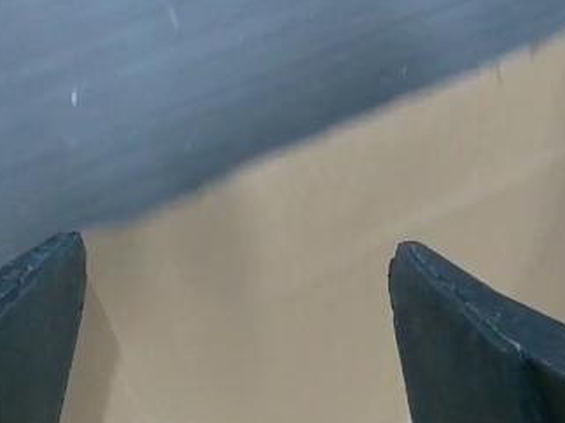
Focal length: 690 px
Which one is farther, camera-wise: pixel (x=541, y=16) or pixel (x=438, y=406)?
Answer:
pixel (x=541, y=16)
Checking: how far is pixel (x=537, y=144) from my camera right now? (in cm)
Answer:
30.5 centimetres
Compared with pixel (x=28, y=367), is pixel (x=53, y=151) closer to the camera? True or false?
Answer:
false
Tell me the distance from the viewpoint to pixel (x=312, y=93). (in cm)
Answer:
44.1 centimetres
